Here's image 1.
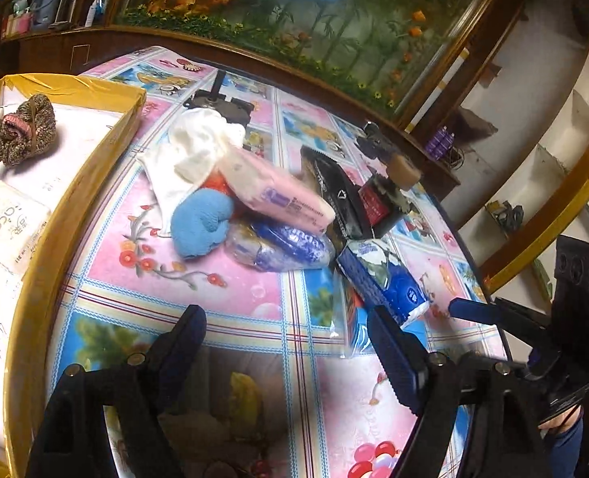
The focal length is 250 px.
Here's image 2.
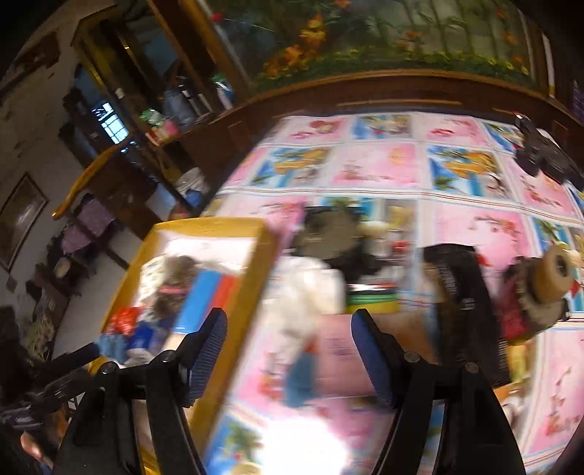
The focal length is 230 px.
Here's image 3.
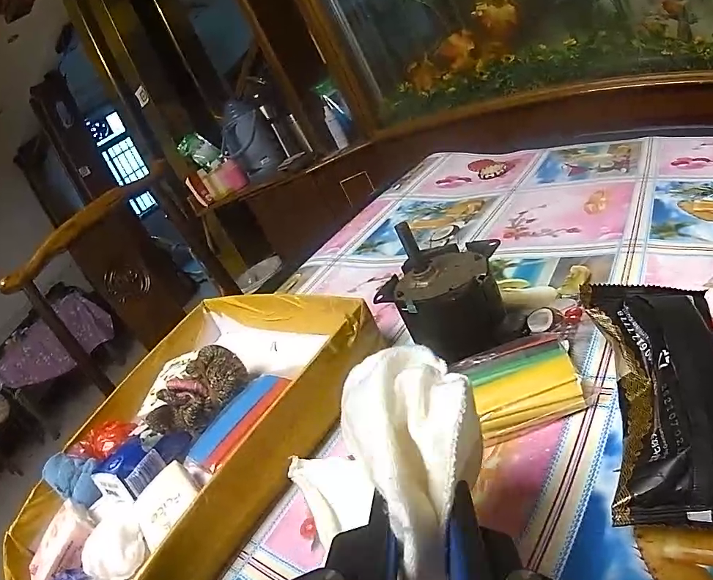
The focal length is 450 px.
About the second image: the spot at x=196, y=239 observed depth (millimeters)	333
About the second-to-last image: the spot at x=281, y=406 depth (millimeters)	163
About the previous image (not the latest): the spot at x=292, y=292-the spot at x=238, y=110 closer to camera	spot at x=292, y=292
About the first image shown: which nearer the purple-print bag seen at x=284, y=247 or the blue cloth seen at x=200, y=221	blue cloth
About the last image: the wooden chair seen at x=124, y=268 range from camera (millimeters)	907
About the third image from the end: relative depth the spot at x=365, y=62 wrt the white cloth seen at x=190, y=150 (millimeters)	945
